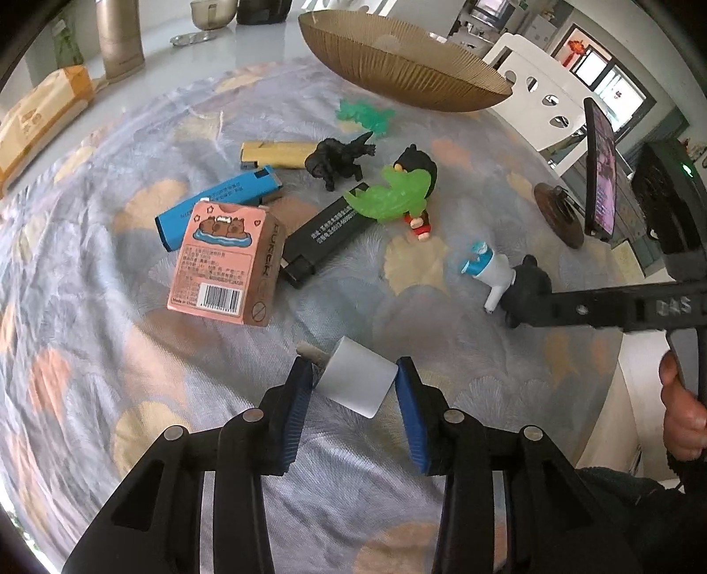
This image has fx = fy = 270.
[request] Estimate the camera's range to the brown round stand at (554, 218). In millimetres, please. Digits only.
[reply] 228
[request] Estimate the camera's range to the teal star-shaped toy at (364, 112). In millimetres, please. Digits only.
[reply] 195
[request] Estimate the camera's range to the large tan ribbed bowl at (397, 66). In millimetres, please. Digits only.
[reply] 159
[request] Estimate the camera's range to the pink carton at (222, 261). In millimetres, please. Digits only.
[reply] 113
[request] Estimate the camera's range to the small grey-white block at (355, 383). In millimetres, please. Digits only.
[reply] 106
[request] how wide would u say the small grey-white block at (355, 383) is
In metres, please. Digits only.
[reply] 0.028
